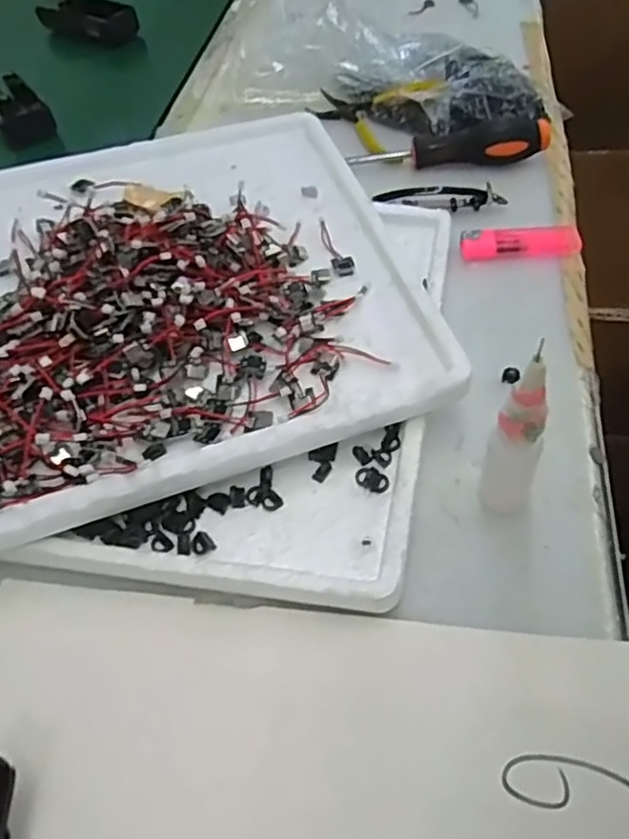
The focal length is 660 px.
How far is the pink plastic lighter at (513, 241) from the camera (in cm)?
45.1
